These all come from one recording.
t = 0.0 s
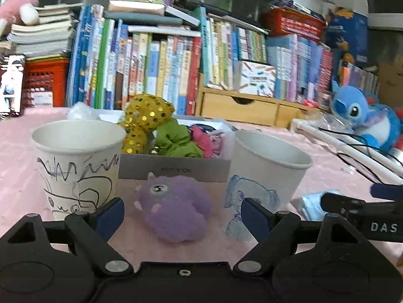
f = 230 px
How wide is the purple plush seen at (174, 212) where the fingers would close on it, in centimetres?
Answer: 6.8 cm
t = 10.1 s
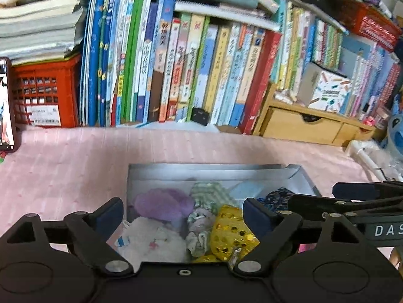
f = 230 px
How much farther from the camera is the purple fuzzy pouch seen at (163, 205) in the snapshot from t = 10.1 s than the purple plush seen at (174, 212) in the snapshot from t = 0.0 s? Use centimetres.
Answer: 5.0 cm
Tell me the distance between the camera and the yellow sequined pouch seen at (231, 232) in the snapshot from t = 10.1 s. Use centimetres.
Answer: 19.4 cm
